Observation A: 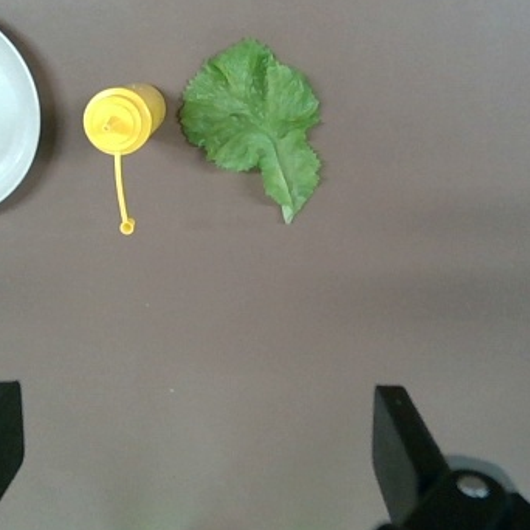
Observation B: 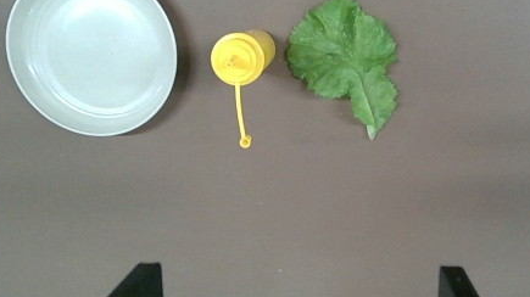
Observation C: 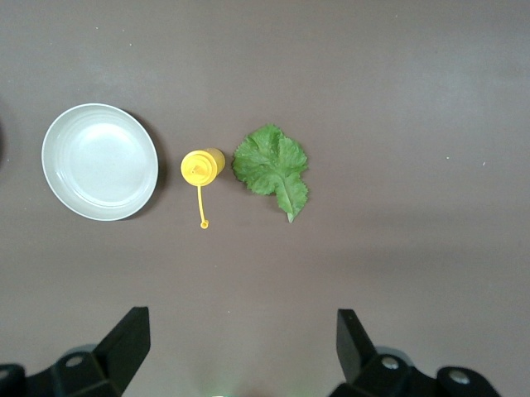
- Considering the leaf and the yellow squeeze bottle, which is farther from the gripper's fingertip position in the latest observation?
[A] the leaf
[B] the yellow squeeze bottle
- A
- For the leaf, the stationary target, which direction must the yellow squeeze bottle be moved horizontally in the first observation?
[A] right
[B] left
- A
